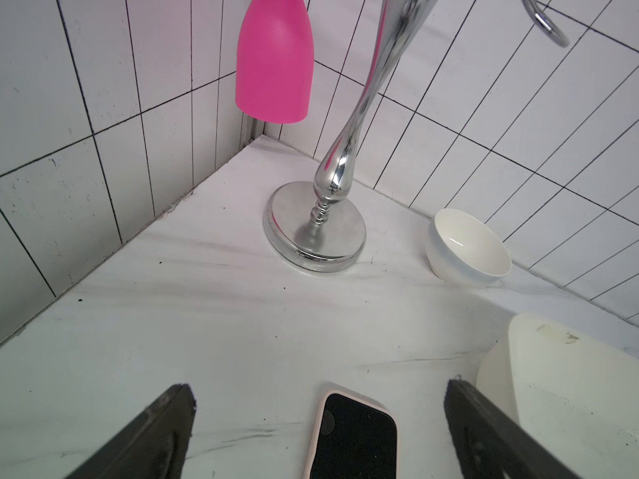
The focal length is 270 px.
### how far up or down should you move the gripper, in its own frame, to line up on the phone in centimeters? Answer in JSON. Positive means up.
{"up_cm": -16.1}

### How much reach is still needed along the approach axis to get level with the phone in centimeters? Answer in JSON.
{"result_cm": 6.5}

